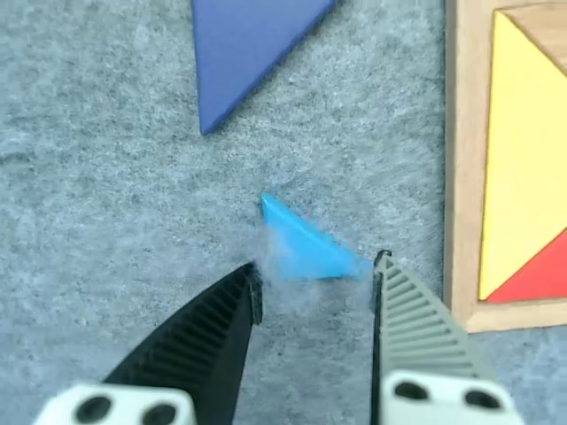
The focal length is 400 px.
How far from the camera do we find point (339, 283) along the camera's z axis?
156mm

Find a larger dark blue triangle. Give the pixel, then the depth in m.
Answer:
(249, 43), 0.117 m

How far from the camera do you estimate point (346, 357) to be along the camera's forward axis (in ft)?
0.551

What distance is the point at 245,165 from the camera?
5.51 inches

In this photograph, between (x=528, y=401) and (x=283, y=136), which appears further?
(x=528, y=401)

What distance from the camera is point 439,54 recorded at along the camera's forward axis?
0.412 feet

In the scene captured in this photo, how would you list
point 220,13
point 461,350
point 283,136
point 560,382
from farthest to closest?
point 560,382
point 283,136
point 220,13
point 461,350

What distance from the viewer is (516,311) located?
149 mm

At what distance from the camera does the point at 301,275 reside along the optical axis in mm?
152

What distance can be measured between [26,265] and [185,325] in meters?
0.096

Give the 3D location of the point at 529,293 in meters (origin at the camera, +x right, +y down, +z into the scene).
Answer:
(0.089, 0.029, 0.145)

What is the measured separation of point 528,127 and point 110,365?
0.597ft

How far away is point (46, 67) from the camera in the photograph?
0.427 feet

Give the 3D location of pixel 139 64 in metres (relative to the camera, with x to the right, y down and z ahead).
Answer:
(-0.046, -0.048, 0.129)

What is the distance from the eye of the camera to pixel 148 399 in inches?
2.85

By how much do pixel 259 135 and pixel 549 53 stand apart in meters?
0.090

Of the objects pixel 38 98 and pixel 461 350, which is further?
pixel 38 98

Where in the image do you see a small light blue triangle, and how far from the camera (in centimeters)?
(306, 247), 14.5 centimeters

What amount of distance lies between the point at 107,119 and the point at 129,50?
2.4cm
